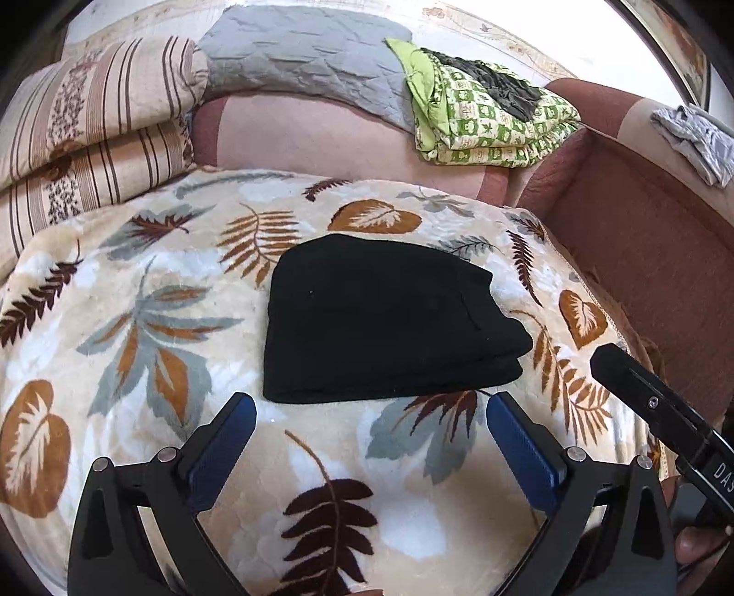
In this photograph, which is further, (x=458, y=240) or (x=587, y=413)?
(x=458, y=240)

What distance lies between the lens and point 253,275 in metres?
0.260

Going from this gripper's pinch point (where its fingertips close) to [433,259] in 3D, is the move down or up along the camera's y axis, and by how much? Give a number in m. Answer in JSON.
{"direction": "up", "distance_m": 0.087}

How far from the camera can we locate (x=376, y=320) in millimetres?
198

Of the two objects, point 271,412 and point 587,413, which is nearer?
point 271,412

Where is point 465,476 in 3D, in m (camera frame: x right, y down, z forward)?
(0.067, 0.116, 0.168)

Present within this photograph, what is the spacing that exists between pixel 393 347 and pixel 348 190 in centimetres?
38.7

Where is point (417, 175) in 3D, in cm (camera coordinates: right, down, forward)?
(10.6, -31.4, 58.3)

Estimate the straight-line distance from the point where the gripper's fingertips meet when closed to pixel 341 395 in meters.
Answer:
0.061

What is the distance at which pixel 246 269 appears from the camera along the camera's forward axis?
0.866 ft

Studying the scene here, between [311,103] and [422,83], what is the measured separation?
9.53 inches

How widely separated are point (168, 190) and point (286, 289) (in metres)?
0.354

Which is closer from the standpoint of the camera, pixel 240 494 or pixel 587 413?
pixel 240 494

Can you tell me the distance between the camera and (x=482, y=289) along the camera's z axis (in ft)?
0.866

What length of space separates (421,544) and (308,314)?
0.572ft

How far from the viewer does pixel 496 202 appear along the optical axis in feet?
2.153

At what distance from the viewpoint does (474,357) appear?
0.189m

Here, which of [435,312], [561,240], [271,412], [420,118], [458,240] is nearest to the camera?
[271,412]

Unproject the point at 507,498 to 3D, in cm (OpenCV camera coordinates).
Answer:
(10.0, 13.7, 15.8)

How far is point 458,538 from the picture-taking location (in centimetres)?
13.5

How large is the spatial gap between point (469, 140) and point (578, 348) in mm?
438

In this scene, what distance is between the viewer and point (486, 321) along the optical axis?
0.728 feet

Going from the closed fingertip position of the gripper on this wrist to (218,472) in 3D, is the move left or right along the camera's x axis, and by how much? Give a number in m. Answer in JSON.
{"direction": "left", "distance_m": 0.047}

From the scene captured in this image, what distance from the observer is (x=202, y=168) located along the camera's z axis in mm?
442

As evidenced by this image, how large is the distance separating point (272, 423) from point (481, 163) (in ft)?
2.128

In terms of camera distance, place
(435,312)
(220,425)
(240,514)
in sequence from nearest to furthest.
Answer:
(220,425) → (240,514) → (435,312)

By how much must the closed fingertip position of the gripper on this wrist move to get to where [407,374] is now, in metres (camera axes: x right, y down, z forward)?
(0.023, 0.005, 0.049)
